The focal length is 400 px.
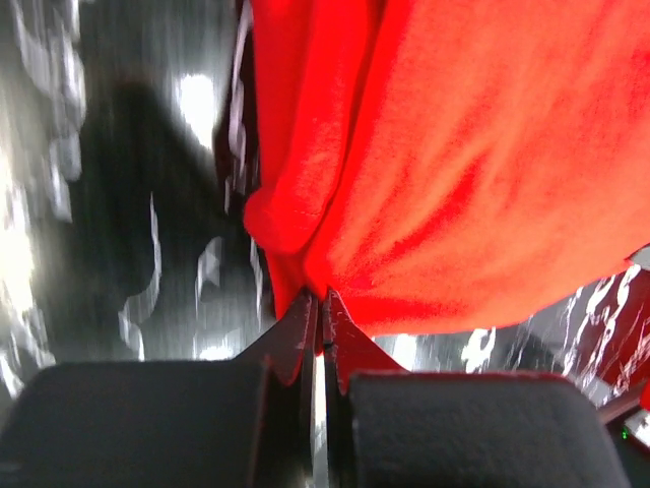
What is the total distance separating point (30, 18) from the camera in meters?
0.09

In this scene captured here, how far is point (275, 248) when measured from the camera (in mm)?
130

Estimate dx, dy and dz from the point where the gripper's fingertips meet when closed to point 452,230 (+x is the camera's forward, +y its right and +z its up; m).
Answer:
(0.005, 0.051, 0.026)

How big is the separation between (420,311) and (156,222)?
10.8cm

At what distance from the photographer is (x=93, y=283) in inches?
4.65

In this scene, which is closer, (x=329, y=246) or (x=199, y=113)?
(x=199, y=113)

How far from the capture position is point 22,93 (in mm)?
91

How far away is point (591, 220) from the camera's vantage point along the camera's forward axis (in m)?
0.19

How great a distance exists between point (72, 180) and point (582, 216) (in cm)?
20.5

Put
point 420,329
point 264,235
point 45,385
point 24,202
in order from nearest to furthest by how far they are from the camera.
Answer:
1. point 45,385
2. point 24,202
3. point 264,235
4. point 420,329

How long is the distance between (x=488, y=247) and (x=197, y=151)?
120 millimetres

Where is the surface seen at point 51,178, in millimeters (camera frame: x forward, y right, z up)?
(101, -71, 18)

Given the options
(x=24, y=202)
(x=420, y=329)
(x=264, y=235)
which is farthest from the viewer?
(x=420, y=329)

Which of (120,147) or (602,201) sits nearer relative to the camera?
(120,147)

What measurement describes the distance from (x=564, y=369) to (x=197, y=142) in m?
0.36

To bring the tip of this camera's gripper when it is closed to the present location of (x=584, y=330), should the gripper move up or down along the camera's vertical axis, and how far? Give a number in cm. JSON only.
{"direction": "down", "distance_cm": 4.9}

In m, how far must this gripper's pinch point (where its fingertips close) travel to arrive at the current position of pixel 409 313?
0.04

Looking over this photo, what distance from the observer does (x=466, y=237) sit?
159 mm

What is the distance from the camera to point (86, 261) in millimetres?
114

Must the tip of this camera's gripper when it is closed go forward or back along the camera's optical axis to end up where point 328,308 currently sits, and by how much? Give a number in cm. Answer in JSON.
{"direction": "back", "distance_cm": 2.9}

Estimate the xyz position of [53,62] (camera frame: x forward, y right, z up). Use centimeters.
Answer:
(9.2, -6.4, 4.3)

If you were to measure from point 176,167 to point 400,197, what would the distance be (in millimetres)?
74

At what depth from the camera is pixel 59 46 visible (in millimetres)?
91

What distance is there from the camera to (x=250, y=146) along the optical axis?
0.403 ft

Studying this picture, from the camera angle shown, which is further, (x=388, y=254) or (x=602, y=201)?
(x=602, y=201)

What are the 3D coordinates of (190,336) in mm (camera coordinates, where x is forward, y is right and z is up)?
(143, -49, -32)
